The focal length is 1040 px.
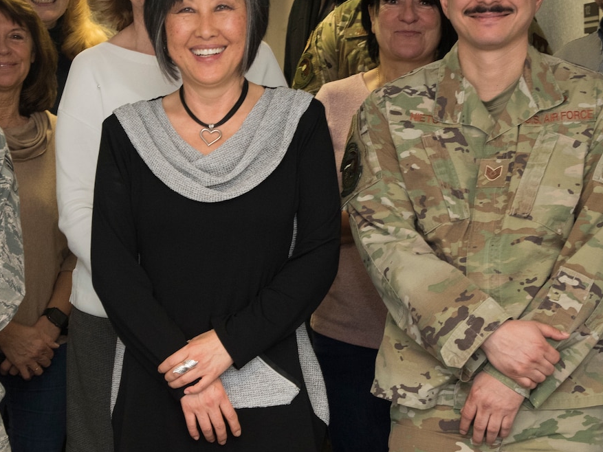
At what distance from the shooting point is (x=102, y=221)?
6.56 ft

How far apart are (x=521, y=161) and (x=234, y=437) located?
31.4 inches

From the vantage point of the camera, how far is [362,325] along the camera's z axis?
8.65ft

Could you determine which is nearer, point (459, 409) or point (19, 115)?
point (459, 409)

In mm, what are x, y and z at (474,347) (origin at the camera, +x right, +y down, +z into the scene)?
(319, 228, 2009)

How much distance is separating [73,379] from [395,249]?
81cm

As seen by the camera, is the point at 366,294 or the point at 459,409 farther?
the point at 366,294

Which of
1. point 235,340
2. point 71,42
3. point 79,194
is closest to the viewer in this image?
point 235,340

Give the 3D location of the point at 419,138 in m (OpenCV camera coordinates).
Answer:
(0.24, -0.18, 2.21)

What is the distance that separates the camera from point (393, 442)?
218 centimetres

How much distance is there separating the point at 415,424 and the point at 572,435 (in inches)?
11.5

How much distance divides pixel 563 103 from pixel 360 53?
4.04ft

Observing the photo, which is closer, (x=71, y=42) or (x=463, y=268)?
(x=463, y=268)

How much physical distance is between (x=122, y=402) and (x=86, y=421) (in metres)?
0.37

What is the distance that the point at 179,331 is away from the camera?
76.6 inches

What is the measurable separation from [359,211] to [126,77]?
640 millimetres

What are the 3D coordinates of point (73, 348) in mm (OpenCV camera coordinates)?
(-525, 284, 2372)

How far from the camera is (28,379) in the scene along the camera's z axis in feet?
8.84

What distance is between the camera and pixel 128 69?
240 cm

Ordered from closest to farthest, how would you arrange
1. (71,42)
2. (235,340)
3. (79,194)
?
(235,340)
(79,194)
(71,42)

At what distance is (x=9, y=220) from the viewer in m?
2.23

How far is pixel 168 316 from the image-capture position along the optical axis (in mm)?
1969

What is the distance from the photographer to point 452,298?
204cm
